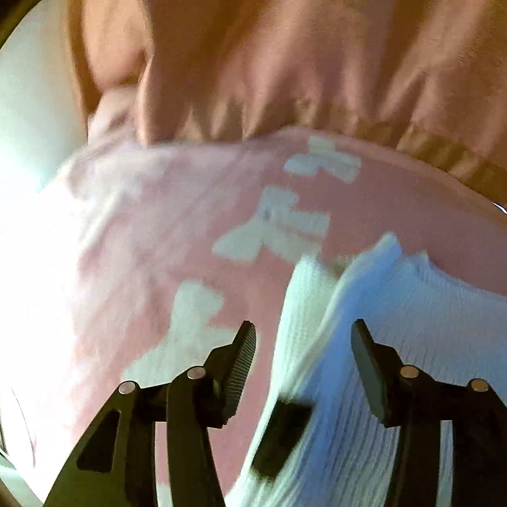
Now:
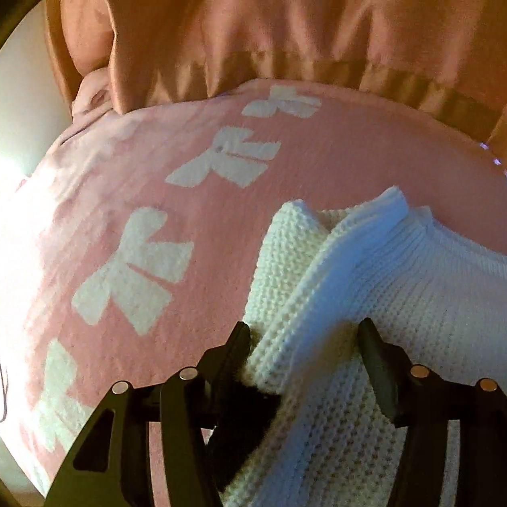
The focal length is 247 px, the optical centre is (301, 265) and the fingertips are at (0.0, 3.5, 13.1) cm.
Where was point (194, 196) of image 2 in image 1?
[249, 275]
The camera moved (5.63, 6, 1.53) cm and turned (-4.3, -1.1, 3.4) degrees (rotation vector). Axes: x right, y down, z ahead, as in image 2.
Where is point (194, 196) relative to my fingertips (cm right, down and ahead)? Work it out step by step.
Same point in image 1: (249, 275)
Lens distortion: too large to triangulate
Depth ≈ 20.4 cm
Right of the camera ≈ -9.8 cm
Down from the camera ≈ -6.3 cm
Offset = (right, down, depth) - fingertips = (-9.8, -6.3, 20.4) - (0.0, 3.5, 13.1) = (-9.8, -9.8, 7.3) cm
Would the fingertips close on that exact spot? no
